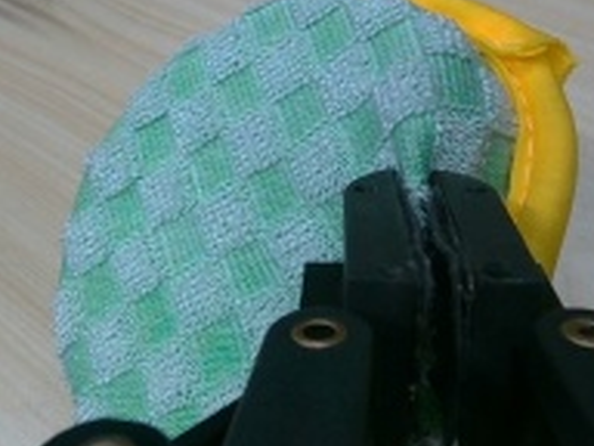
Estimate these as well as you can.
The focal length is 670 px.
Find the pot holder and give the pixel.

(270, 230)

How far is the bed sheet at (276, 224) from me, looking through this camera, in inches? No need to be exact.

No bed sheet in view

